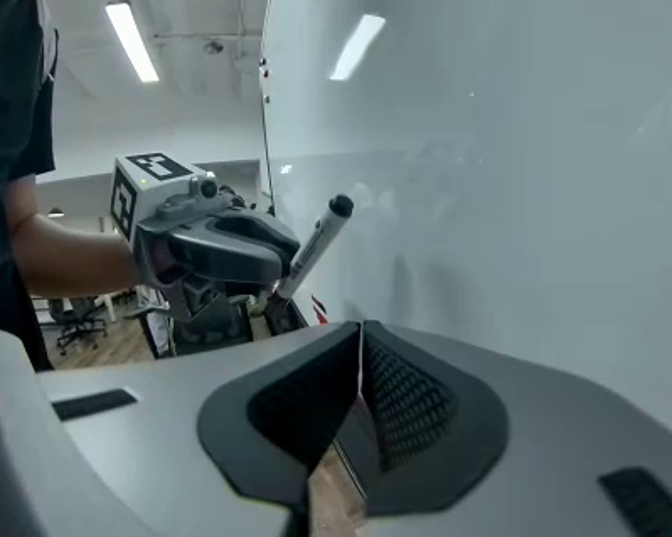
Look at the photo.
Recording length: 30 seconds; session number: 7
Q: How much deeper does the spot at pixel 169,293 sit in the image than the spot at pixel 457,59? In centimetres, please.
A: 16.0 centimeters
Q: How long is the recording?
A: The recording is 30 seconds long.
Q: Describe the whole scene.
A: A gripper with dark, textured fingers is in the foreground, next to a large glossy white board. To the left, a person's arm reaches in with another gripper device that carries black and white square markers and holds a white pen with a black cap. Behind them is an indoor room with ceiling lights, a wooden floor and an office chair.
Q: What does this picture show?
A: It shows a close view past a gripper's dark fingers of a second hand-held gripper holding a marker beside a whiteboard.
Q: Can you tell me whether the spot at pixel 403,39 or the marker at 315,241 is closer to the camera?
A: The spot at pixel 403,39
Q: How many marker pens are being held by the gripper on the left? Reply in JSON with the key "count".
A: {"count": 1}
